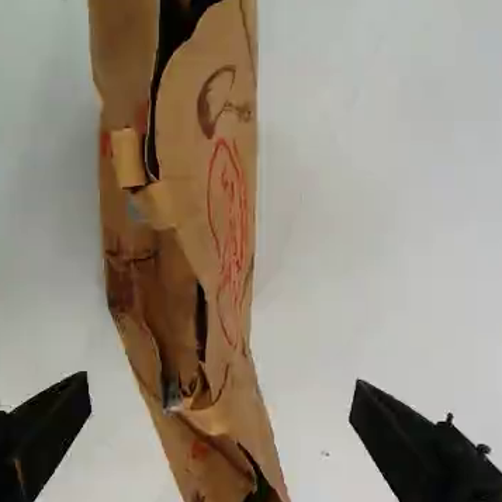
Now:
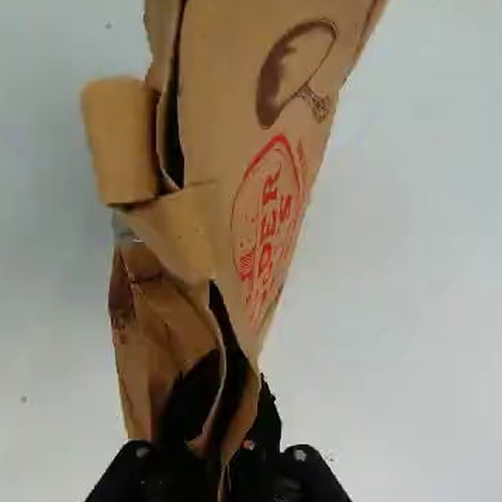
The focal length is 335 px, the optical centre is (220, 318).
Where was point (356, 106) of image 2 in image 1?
[336, 81]
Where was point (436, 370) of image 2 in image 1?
[430, 358]
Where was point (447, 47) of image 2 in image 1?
[430, 16]
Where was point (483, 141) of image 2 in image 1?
[470, 116]
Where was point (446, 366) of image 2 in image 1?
[440, 354]
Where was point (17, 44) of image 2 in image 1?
out of view
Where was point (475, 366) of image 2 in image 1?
[470, 353]
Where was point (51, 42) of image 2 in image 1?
[4, 19]
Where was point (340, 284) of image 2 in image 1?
[327, 272]
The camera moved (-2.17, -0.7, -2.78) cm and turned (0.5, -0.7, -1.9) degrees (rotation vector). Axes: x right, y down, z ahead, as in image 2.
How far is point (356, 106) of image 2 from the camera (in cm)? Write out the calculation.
In image 1: (336, 81)
Lens distortion: small
Without the rotation = (336, 81) rotated by (-0.5, 0.7, 1.9) degrees = (348, 88)
Parallax in y = 88 − 106 = -18 px
Pixels from centre = 88 − 318 = -230 px
Depth = (focal length × move down − pixels from centre × move ahead) ÷ parallax = (335 × (-0.7) − (-230) × (-2.78)) ÷ (-18) = (-234.5 − 639.4) ÷ (-18) = -873.9 ÷ (-18) = 48.5 cm
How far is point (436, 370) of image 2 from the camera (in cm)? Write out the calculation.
In image 1: (430, 358)
Lens distortion: small
Without the rotation = (430, 358) rotated by (-0.5, 0.7, 1.9) degrees = (434, 368)
Parallax in x = 434 − 436 = -2 px, too small to triangulate
Depth ≈ 67.7 cm
